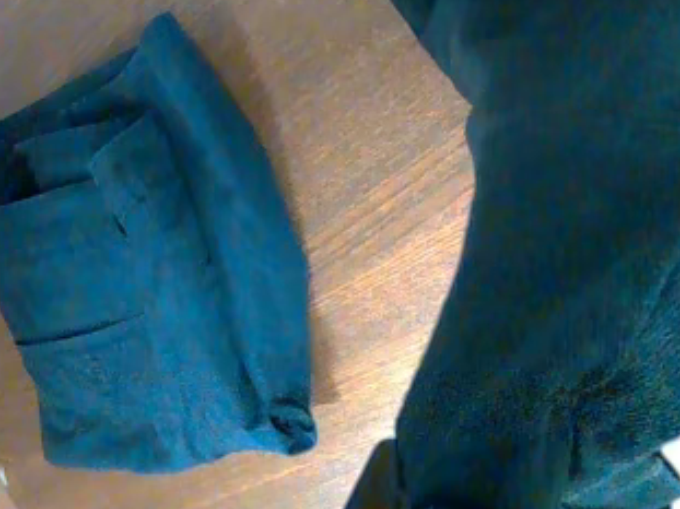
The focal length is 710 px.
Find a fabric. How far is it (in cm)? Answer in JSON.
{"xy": [114, 188], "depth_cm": 40.0}
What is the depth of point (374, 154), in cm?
39.0
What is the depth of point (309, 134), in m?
0.407
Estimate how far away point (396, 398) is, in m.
0.428
